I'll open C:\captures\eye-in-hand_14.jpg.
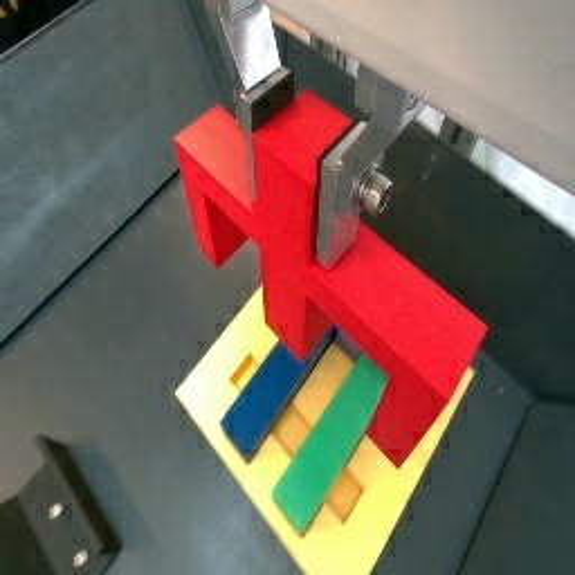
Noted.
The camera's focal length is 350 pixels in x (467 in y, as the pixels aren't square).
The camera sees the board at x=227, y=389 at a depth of 38 cm.
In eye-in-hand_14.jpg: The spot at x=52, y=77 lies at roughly 47 cm from the camera.
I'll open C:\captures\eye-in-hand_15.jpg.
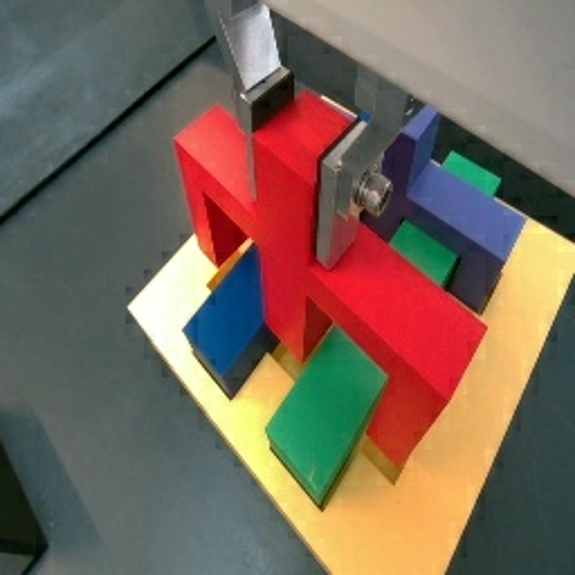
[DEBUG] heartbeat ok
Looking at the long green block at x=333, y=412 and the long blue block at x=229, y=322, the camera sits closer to the long green block.
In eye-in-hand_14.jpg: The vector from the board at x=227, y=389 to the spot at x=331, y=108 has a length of 29 cm.
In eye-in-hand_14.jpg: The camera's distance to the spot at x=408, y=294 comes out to 14 cm.
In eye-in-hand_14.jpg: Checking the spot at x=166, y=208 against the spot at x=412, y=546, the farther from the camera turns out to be the spot at x=166, y=208.
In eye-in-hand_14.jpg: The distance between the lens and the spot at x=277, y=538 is 37 cm.
